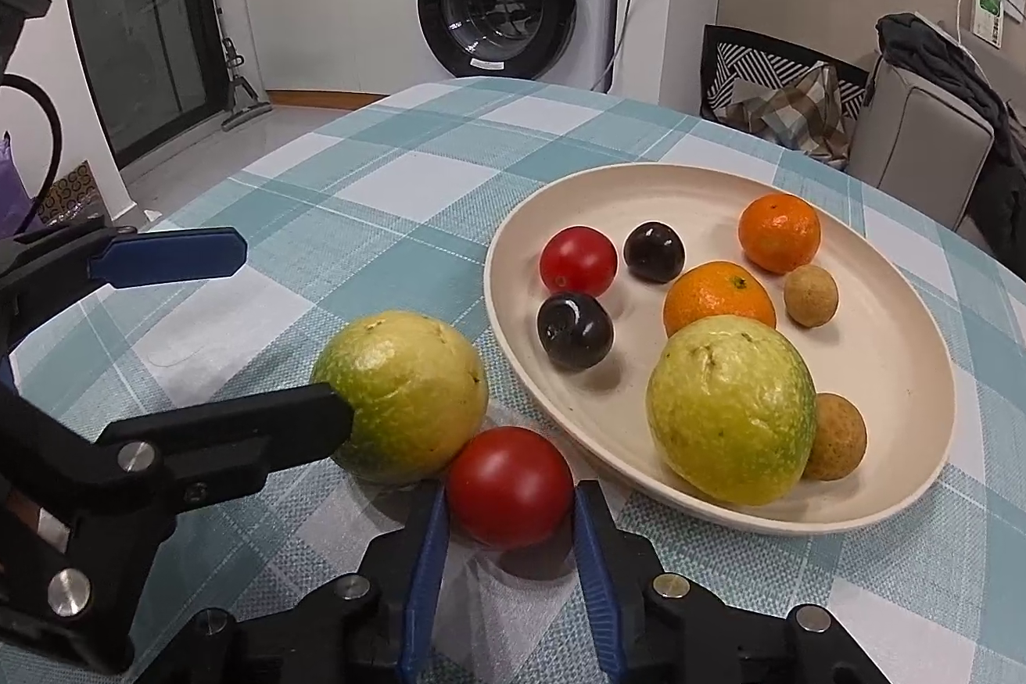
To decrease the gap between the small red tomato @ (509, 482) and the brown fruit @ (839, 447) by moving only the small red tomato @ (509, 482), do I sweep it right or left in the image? right
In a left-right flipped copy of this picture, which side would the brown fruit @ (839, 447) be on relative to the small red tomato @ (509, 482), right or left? left
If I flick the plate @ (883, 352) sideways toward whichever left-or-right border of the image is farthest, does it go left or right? left
